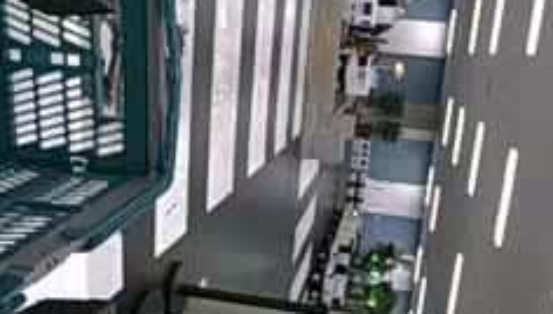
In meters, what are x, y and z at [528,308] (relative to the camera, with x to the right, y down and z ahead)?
(2.461, 1.478, 4.808)

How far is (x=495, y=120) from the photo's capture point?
24.023ft

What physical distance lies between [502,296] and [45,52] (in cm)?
621.8

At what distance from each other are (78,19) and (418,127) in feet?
46.44

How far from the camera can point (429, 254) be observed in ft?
38.42

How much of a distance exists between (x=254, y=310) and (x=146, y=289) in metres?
0.85

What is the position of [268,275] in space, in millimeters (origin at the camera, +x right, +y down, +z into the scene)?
(-82, 1306, 5625)

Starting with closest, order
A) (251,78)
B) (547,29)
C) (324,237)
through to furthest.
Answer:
(251,78) → (547,29) → (324,237)

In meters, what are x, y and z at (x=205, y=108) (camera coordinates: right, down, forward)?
(-0.421, -0.288, 3.068)

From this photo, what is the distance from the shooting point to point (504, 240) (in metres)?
5.95

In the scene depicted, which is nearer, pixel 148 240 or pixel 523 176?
pixel 148 240

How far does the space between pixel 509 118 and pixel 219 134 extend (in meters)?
4.65

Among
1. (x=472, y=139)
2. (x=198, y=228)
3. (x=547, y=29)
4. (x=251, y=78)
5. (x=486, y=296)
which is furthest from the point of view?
(x=472, y=139)

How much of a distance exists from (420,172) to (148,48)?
14721 millimetres

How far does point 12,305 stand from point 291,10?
16.564 feet

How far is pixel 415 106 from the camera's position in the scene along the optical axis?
13.95 meters

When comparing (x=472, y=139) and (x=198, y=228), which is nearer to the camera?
(x=198, y=228)

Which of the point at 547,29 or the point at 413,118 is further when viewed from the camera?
the point at 413,118

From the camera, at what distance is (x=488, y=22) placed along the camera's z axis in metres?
8.53

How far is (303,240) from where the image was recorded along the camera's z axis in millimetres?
8133

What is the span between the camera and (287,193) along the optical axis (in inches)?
242.51

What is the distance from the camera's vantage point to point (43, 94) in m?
0.42

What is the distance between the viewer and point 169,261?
282.9 centimetres
